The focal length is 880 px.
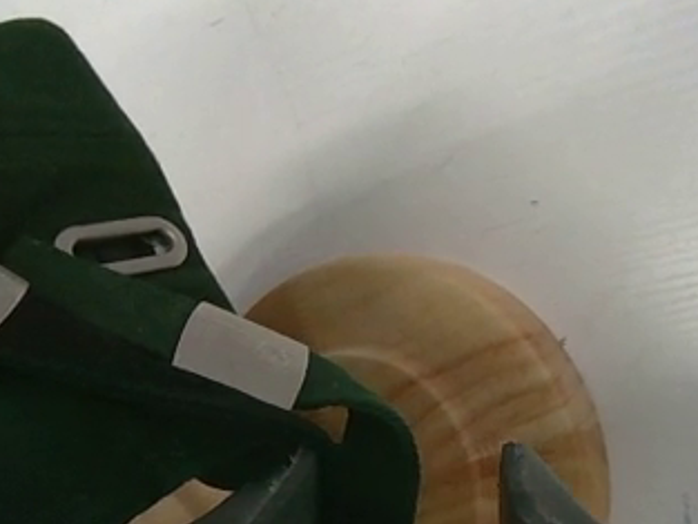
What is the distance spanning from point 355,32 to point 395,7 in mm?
18

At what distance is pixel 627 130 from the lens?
0.264 metres

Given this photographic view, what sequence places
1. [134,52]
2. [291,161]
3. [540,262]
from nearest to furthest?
[540,262], [291,161], [134,52]

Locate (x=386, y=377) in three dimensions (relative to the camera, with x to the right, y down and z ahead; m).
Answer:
(0.012, 0.037, 0.276)

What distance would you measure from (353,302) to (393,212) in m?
0.038

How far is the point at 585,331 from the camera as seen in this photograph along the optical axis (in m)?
0.268

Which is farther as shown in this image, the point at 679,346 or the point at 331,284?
the point at 331,284

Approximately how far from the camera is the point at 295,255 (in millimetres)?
332

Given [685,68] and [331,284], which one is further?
[331,284]

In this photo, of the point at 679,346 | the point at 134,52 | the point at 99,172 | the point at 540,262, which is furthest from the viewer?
the point at 134,52

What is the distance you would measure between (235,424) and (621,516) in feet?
0.510

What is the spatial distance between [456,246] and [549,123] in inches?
1.98

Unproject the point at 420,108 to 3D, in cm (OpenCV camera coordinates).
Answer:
(2.5, -5.2, 30.5)

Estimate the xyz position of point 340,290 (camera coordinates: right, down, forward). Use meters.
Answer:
(-0.002, 0.010, 0.295)

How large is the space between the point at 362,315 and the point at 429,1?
0.109m

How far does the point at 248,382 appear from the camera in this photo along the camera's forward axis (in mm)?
156

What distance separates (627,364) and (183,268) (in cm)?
14.4

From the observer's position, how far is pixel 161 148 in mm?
371

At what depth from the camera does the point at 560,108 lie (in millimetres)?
276

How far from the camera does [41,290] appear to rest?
15.7cm

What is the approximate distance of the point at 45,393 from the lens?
0.157 m

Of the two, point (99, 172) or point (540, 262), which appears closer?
point (99, 172)

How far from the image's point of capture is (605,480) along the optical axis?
0.259m
